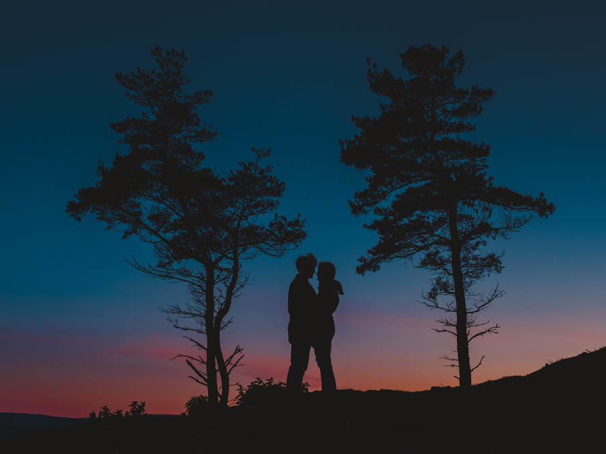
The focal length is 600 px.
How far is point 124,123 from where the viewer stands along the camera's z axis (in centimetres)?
1929

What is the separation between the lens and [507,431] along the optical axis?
7827 mm

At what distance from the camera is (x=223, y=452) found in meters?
7.59

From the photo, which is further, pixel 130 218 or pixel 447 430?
pixel 130 218

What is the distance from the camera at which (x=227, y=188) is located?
19249 mm

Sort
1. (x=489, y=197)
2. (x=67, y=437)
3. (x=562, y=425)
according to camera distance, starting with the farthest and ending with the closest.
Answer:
(x=489, y=197) → (x=67, y=437) → (x=562, y=425)

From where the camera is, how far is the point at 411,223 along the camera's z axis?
18.7m

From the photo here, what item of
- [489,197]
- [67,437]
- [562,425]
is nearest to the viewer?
[562,425]

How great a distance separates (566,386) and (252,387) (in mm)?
8328

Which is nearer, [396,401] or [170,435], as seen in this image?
[170,435]

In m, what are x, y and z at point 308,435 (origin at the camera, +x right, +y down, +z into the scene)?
(0.07, 2.84, 8.09)

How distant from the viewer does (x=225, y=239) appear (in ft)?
63.1

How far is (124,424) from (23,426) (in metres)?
10.4

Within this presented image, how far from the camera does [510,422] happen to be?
27.3ft

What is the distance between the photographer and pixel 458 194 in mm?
18427

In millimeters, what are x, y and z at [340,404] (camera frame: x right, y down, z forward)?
(633, 3045, 10222)

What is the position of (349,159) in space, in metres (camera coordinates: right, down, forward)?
(1.49, -2.18, 19.40)

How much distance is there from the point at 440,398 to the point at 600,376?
2.63m

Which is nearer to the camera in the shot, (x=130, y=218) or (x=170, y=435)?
(x=170, y=435)

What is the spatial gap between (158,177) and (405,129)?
8073 mm

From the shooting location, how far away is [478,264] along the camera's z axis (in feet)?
62.0

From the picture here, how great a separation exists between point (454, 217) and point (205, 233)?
7824 millimetres

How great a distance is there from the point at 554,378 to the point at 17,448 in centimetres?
912
